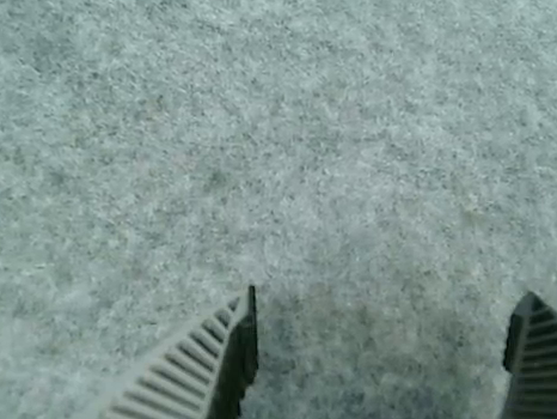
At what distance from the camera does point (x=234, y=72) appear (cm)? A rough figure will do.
about 20 centimetres
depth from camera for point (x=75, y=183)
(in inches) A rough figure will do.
about 7 inches
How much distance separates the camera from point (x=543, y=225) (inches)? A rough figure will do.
about 9 inches
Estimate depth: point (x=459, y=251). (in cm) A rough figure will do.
about 20 centimetres
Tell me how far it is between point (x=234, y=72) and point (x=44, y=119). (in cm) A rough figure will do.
about 7 centimetres
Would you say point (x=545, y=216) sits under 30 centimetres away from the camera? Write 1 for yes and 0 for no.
1
